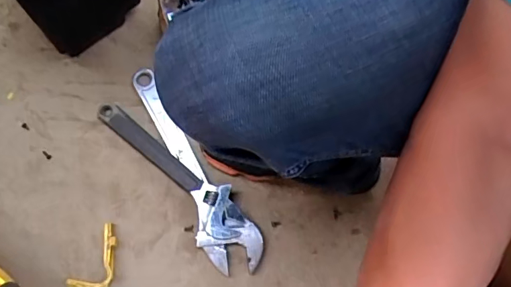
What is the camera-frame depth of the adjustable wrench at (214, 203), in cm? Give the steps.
Edge pixels: (129, 116), (251, 273)
True size across the view ≈ 30.4 cm
Apparent size = √((251 - 129)² + (273 - 116)²) = 199 px
Focal length ≈ 450 px
Depth = focal length × true size / apparent size = 450 × 30.4 / 199 = 68.7 cm
